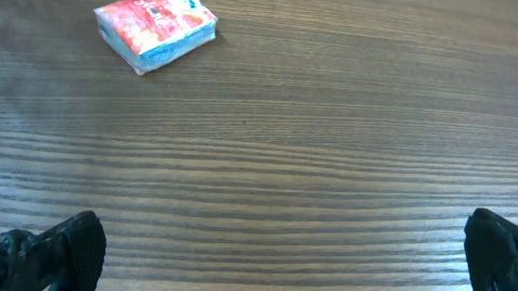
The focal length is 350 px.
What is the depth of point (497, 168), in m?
0.302
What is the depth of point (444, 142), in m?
0.302
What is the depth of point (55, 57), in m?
0.250
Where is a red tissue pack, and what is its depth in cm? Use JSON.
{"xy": [156, 23], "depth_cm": 25.2}
